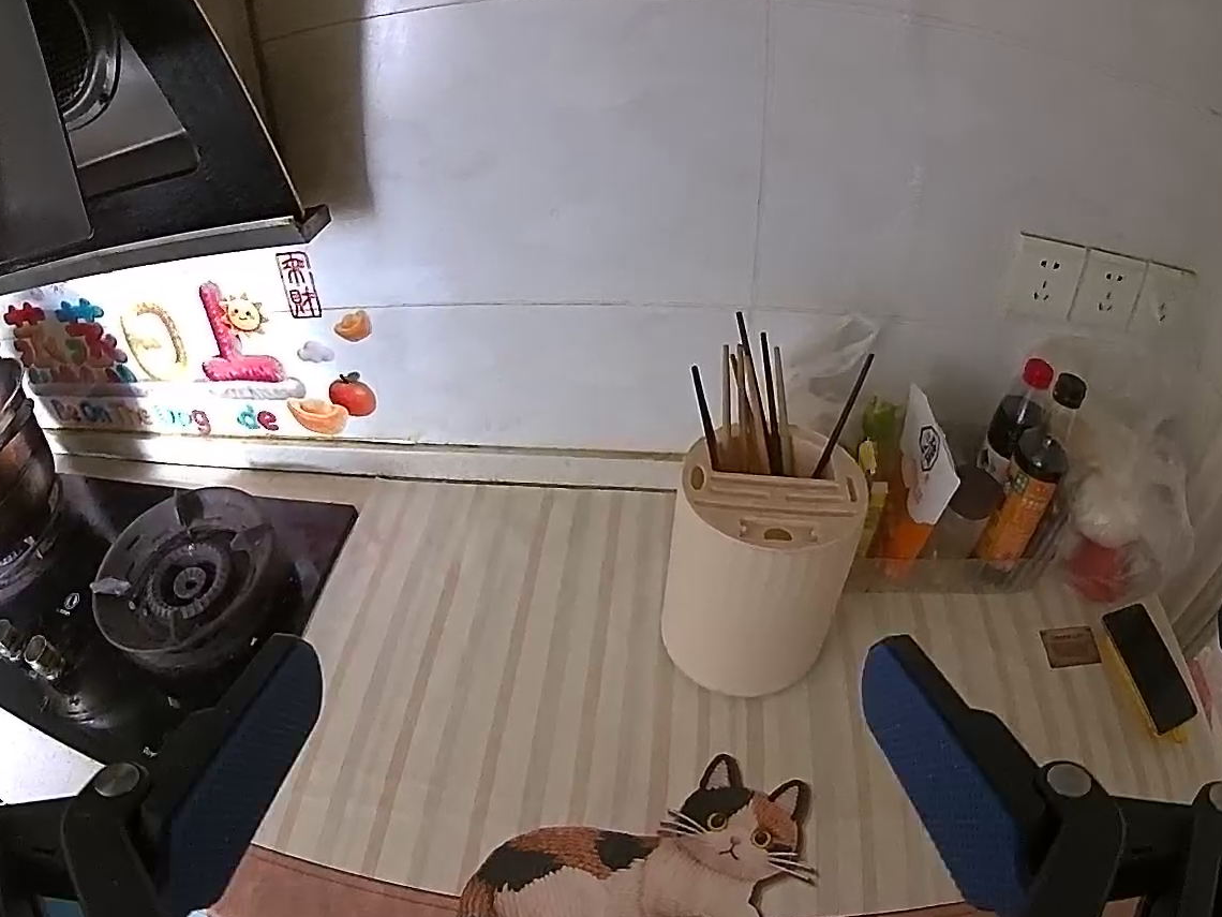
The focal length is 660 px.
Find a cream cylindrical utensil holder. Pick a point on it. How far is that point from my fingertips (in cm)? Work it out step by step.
Where the fingertips would meet: pixel (592, 618), depth ~ 13.1 cm
Cream cylindrical utensil holder: pixel (764, 549), depth ~ 42.5 cm
Ahead = object depth - fingertip depth = 42.5 - 13.1 = 29.4 cm
Right of the fingertips ~ 11.4 cm
Down from the fingertips ~ 3.3 cm
Distance = sqrt(ahead**2 + right**2 + down**2) = sqrt(29.4**2 + 11.4**2 + 3.3**2) = 31.7 cm
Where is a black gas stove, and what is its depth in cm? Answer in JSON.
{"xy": [121, 621], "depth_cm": 55.2}
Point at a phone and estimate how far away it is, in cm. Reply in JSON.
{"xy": [1133, 636], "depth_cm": 51.7}
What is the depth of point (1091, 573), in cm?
55.5
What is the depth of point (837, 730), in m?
0.513
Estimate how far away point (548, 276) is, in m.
0.609
